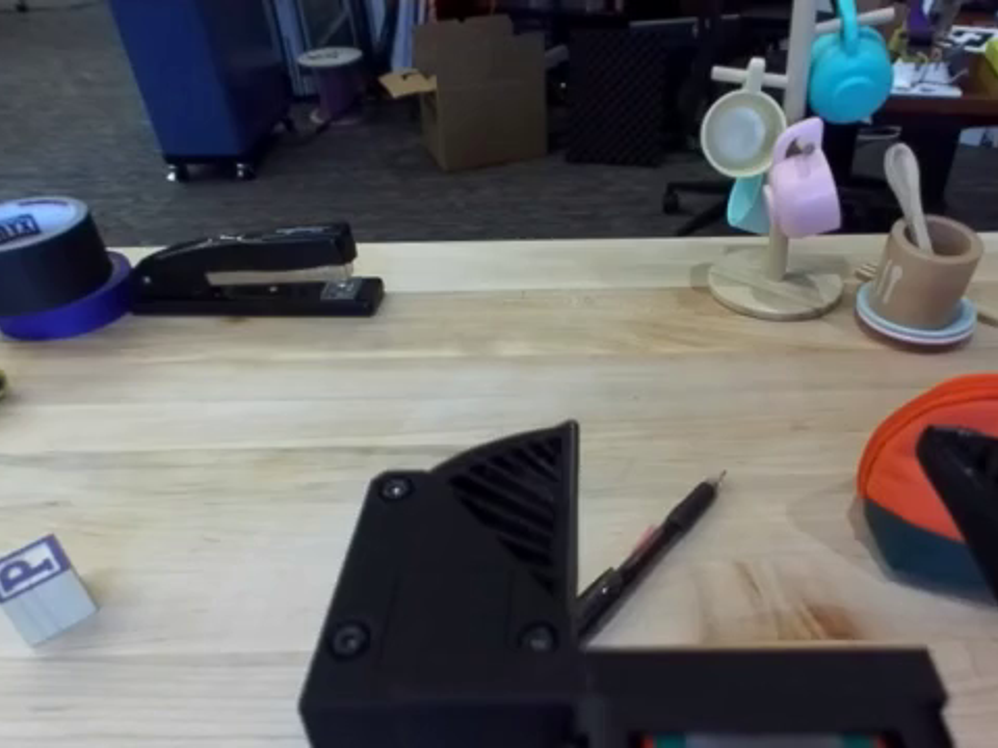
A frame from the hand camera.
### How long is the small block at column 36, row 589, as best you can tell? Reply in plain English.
The span of the small block at column 36, row 589 along its longest direction is 42 mm.

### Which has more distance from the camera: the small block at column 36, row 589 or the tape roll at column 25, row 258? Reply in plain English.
In this photo, of the tape roll at column 25, row 258 and the small block at column 36, row 589, the more distant one is the tape roll.

